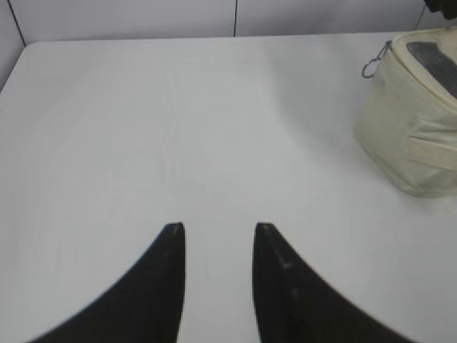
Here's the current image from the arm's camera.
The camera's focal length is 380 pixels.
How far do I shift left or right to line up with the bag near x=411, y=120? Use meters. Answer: I need to move sideways to line up with the bag near x=411, y=120, and the move is 0.206 meters to the right.
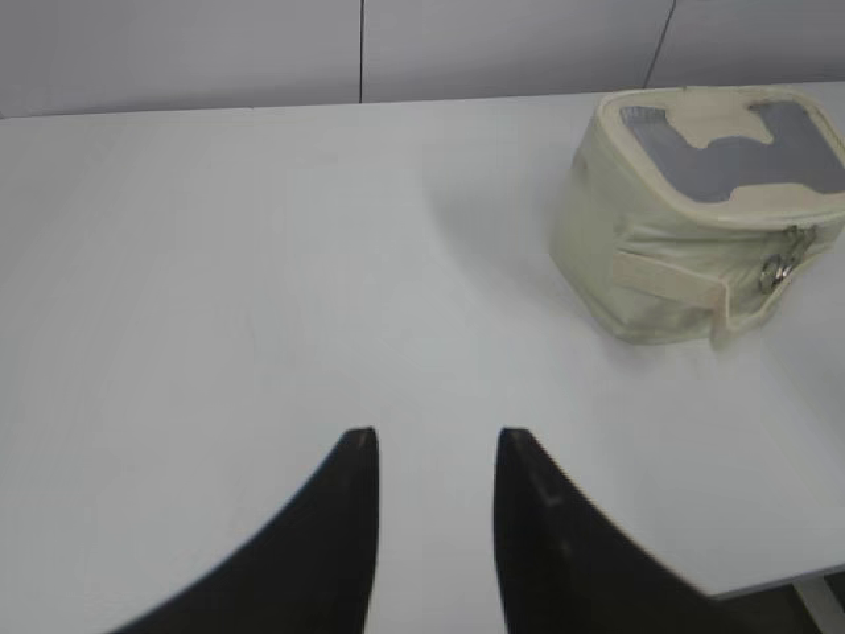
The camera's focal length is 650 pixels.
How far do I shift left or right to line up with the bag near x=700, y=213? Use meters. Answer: I need to move sideways to line up with the bag near x=700, y=213, and the move is 0.160 meters to the right.
